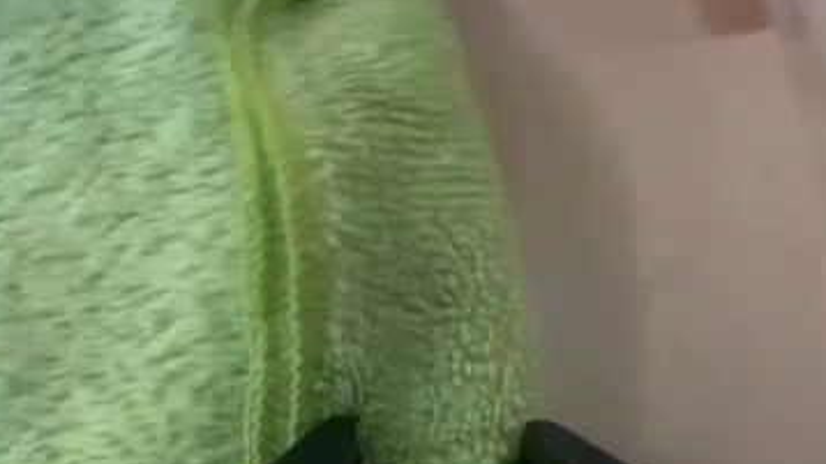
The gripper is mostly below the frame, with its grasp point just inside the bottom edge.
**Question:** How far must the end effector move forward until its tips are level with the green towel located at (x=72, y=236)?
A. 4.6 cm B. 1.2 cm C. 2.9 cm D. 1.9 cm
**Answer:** C

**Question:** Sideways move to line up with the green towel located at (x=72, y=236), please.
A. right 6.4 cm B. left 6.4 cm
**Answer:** B

